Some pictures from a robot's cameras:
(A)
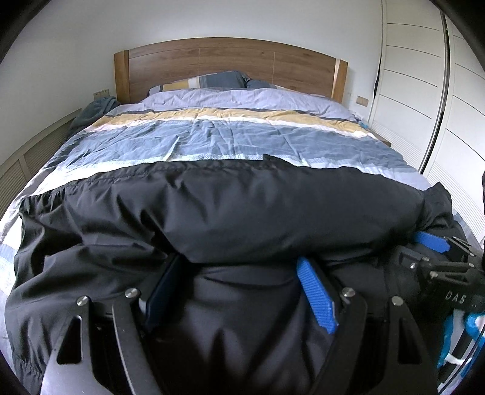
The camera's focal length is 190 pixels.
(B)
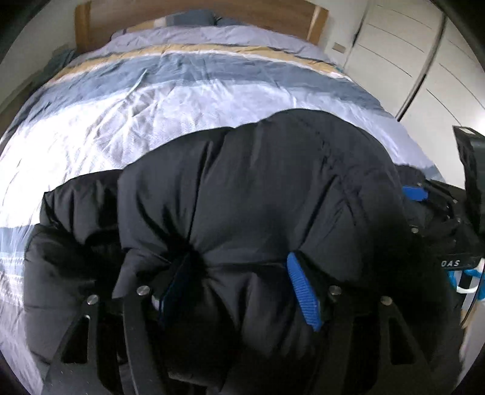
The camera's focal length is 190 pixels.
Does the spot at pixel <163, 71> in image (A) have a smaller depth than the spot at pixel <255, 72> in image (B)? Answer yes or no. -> No
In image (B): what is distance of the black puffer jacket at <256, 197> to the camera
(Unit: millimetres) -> 116 mm
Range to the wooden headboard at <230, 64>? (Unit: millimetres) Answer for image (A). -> 1054 mm
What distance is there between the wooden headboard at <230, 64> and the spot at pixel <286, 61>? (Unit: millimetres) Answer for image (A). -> 424 mm
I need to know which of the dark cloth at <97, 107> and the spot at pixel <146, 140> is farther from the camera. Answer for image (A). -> The dark cloth at <97, 107>
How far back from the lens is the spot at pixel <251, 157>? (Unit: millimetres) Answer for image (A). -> 459 mm
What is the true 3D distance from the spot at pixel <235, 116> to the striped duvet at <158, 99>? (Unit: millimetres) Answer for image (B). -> 158 mm
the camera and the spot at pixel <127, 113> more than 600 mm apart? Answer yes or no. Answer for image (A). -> Yes
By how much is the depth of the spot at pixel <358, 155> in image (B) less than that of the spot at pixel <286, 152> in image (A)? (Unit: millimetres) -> 377 mm
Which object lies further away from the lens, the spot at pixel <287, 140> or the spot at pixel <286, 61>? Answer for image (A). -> The spot at pixel <286, 61>
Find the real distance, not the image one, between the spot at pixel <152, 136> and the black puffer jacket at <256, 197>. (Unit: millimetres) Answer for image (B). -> 206 mm
